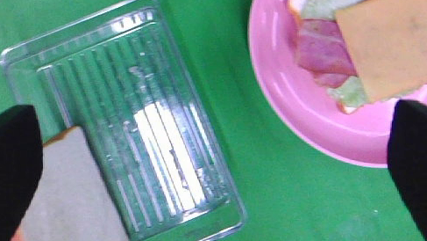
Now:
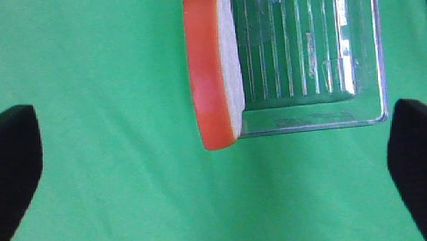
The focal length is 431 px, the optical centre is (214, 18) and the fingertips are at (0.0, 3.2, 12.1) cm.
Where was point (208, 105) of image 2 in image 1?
out of view
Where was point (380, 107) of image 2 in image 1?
[240, 211]
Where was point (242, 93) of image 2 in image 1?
[122, 230]
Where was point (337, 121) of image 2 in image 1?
[207, 236]
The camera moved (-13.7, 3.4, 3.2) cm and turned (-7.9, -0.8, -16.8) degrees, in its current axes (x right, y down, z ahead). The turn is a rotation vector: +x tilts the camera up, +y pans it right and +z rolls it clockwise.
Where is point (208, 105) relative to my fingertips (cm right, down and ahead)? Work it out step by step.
Same point in image 1: out of view, so can't triangulate
Depth by eye ≈ 23.8 cm
Right of the camera = (x - centre x) × depth / focal length = (208 - 214) × 23.8 / 431 = -0.3 cm
Down from the camera = (y - centre y) × depth / focal length = (105 - 18) × 23.8 / 431 = 4.8 cm
Offset = (right, down, depth) - fingertips = (-0.3, 4.8, 23.8) - (0.0, 3.2, 12.1) = (-0.3, 1.6, 11.7) cm
Between the fingers? no
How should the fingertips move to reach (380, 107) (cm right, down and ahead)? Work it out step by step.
Same point in image 1: (240, 211)
Lens distortion: small
Without the rotation = (240, 211) rotated by (7.9, 0.8, 16.8) degrees = (199, 144)
Parallax in x = 199 - 380 = -181 px
Pixels from centre = 199 - 214 = -15 px
Depth = (focal length × move right - pixels from centre × move ahead) / parallax = (431 × (-13.7) - (-15) × 3.2) / (-181) = (-5904.7 - (-48)) / (-181) = -5856.7 / (-181) = 32.4 cm
Right of the camera ≈ 12.3 cm
Down from the camera ≈ 6.6 cm
Offset = (right, down, depth) - fingertips = (12.3, 6.6, 32.4) - (0.0, 3.2, 12.1) = (12.3, 3.4, 20.3) cm
Between the fingers? no
